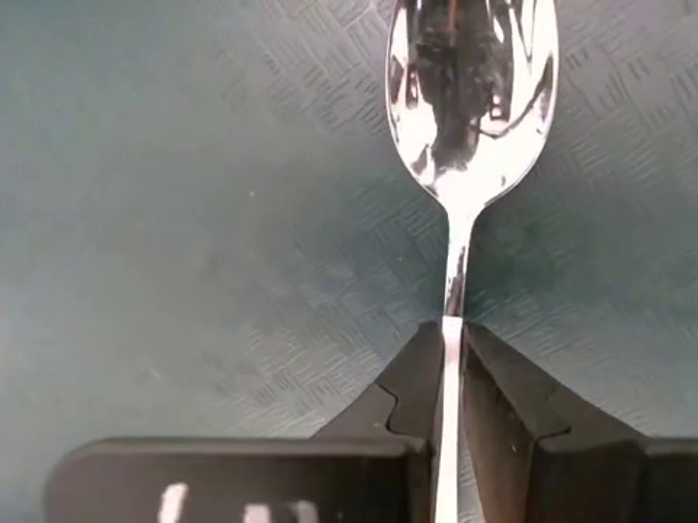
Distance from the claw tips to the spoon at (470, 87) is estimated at 56mm.
